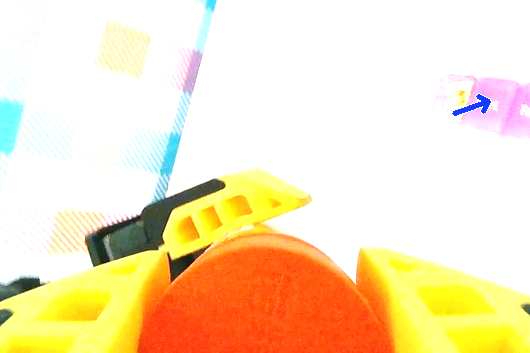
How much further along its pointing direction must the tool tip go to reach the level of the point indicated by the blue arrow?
Around 177 millimeters.
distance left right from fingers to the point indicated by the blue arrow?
Right by 169 millimeters.
